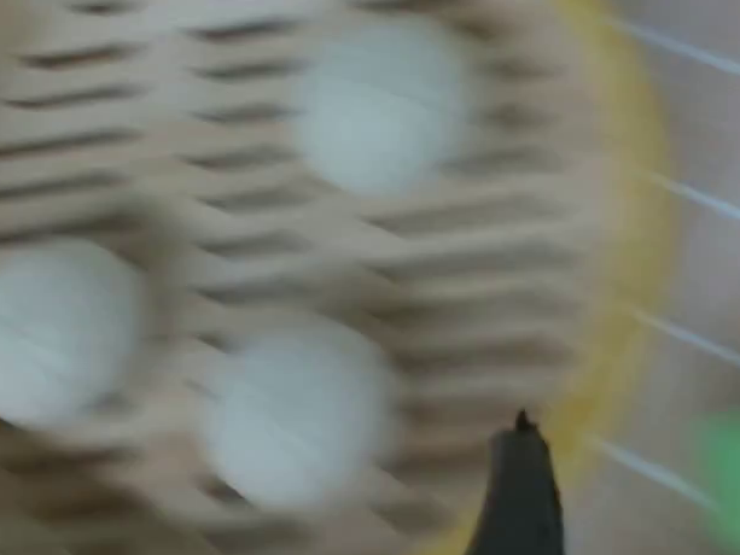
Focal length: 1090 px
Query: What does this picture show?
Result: A blurry close view of three round, pale objects resting on a slatted, woven-looking surface with a curved rim, with a dark gripper tip at the bottom edge.
Query: What's the 3D distance the buns @ (x=378, y=101) to the point at (x=71, y=433) in mm? Digits only.
Result: 137
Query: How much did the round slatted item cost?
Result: Can't tell from the photo.
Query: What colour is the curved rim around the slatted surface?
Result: The rim is yellow.
Query: What's the depth to the buns @ (x=378, y=101) in mm? Digits only.
Result: 298
